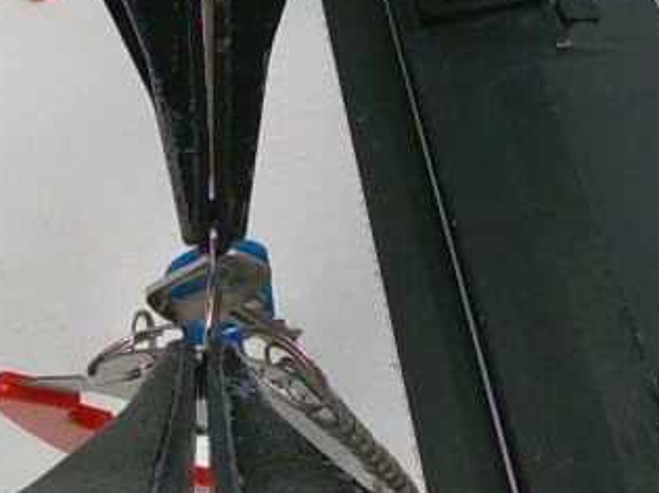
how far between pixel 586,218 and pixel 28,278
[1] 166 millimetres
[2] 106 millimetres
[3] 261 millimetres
[3] 261 millimetres
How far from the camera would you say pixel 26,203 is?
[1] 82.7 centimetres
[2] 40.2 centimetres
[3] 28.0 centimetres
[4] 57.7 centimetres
[2] 40.2 centimetres
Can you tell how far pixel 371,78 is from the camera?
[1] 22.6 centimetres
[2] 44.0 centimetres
[2] 44.0 centimetres
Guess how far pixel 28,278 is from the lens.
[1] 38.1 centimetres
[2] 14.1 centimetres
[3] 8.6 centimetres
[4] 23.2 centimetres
[1] 38.1 centimetres
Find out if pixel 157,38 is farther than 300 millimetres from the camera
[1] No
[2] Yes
[1] No
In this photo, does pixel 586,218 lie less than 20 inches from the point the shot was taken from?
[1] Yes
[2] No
[1] Yes
